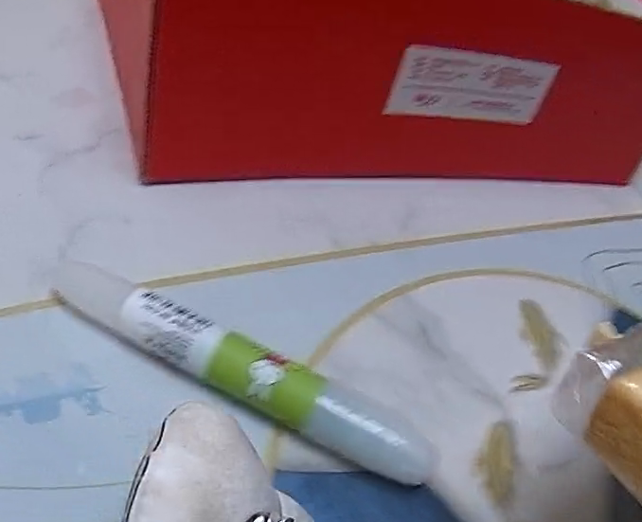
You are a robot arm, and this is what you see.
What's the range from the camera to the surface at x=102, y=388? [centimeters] The surface at x=102, y=388 sits about 22 centimeters away.
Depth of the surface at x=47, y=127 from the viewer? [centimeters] It's about 32 centimeters away.
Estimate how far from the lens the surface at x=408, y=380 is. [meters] Somewhere near 0.26 meters.
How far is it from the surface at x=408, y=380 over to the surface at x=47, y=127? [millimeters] Looks like 202 millimeters.
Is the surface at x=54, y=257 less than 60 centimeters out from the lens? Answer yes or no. yes
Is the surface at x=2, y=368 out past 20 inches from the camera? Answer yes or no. no
